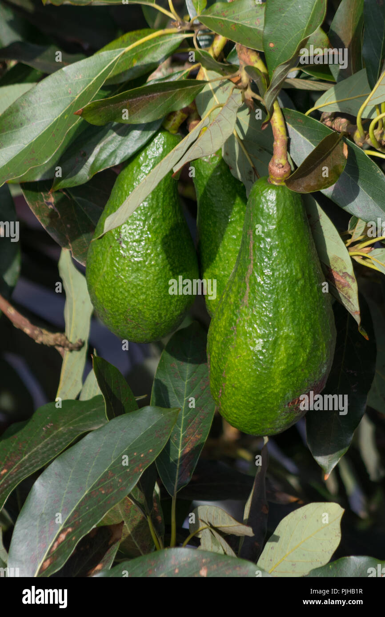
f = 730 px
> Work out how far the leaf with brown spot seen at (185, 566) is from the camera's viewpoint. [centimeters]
~34.6 cm
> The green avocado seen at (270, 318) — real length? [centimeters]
~12.1 cm
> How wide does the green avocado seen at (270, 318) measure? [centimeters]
~5.7 cm
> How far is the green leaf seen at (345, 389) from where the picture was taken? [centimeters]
~44.4 cm
